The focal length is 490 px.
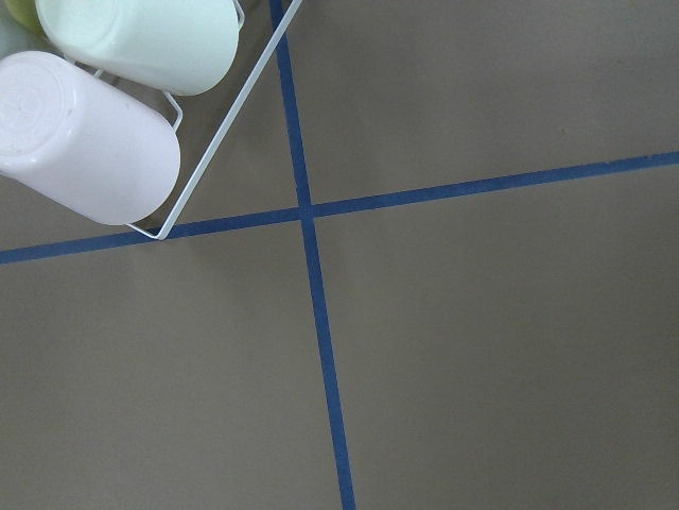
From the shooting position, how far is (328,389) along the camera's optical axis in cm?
37.2

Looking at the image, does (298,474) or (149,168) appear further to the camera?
(298,474)

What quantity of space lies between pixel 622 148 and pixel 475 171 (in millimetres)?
114

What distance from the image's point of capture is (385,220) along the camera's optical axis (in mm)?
377

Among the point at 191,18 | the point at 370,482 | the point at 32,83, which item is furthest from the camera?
the point at 370,482

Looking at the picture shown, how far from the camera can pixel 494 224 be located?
376 mm

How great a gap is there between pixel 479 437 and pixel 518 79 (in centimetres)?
27.5

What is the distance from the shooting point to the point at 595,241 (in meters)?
0.38

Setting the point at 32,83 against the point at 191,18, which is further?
the point at 191,18

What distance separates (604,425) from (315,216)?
0.27m

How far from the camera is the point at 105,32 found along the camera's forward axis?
0.23 m

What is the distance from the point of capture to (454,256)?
376mm

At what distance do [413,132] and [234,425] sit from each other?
0.26m

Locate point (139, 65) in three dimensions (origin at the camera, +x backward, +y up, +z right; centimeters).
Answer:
(-24.6, 9.6, -10.0)

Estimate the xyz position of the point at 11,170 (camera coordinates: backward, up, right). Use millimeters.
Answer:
(-218, 39, -146)

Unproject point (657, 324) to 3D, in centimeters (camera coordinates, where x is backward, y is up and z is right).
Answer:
(-37.3, -5.1, 24.1)

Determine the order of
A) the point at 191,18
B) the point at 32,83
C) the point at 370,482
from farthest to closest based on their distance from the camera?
1. the point at 370,482
2. the point at 191,18
3. the point at 32,83

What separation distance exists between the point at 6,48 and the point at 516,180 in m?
0.33

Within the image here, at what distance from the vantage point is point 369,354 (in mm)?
373

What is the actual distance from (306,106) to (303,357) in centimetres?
19.2

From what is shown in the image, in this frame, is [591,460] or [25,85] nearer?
[25,85]

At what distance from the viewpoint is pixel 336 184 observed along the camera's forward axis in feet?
1.24

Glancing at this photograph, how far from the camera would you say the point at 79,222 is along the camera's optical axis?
1.237 ft
